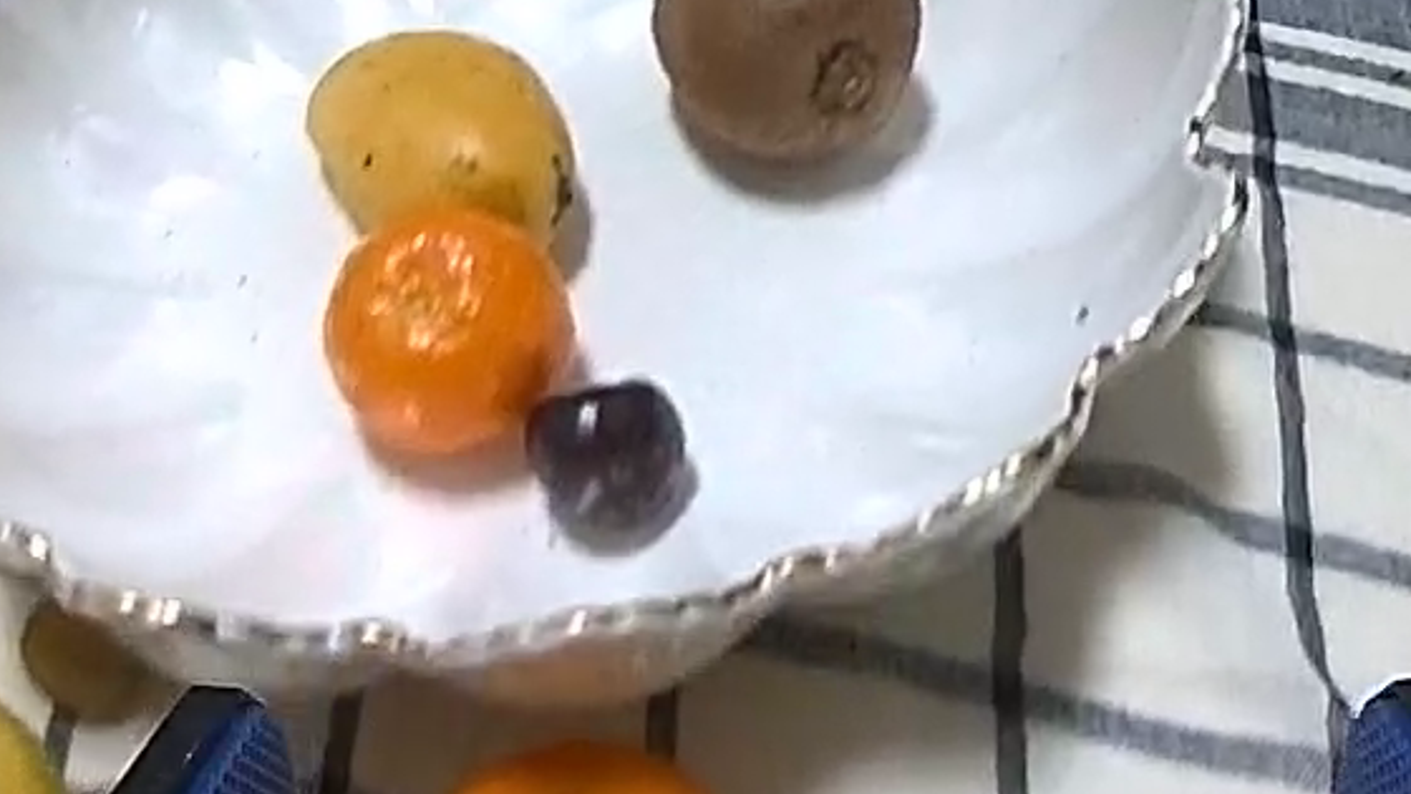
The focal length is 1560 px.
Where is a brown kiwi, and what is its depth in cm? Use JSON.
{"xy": [784, 13], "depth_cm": 31.9}
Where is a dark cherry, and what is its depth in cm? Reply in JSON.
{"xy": [616, 470], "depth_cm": 26.9}
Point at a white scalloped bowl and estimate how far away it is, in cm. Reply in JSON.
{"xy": [84, 263], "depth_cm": 32.1}
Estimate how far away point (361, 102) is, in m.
0.321
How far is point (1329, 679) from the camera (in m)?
0.262
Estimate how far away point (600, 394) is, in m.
0.272
